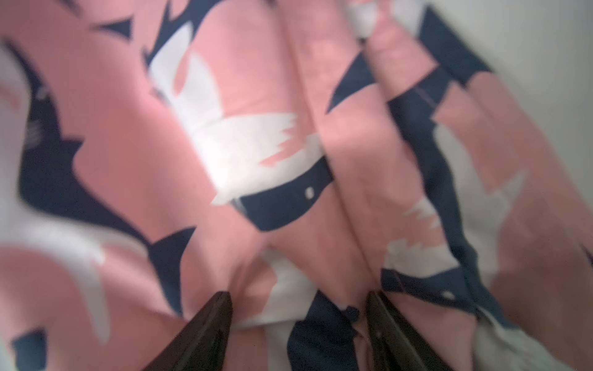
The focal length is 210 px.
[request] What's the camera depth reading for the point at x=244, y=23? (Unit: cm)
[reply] about 7.9 cm
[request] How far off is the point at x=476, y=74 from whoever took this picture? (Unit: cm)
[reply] about 8.6 cm
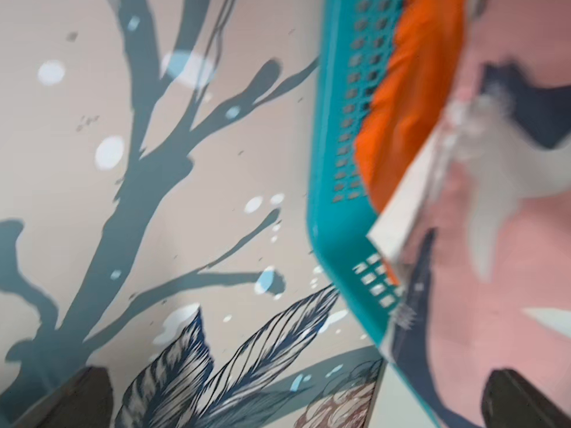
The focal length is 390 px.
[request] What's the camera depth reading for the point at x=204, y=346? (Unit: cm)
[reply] about 37.5 cm
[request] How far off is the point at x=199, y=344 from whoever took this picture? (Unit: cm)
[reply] about 37.0 cm
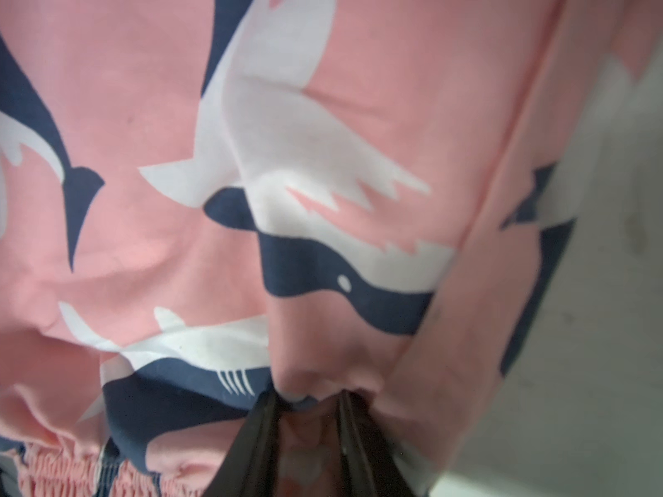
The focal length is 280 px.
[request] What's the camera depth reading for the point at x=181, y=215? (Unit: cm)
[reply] about 8.9 cm
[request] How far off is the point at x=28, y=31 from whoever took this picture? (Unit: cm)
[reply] about 8.1 cm
